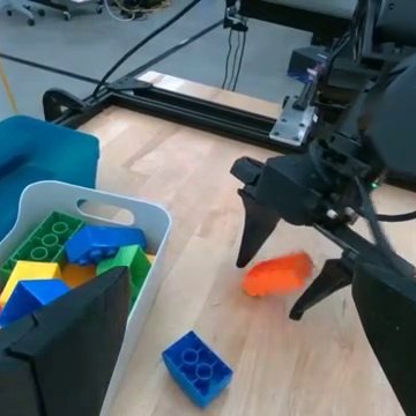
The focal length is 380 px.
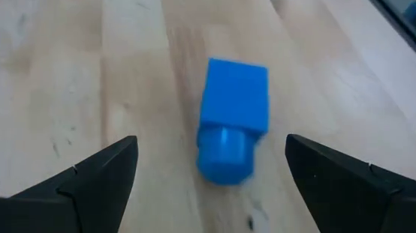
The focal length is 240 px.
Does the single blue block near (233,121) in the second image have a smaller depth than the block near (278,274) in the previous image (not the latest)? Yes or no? Yes
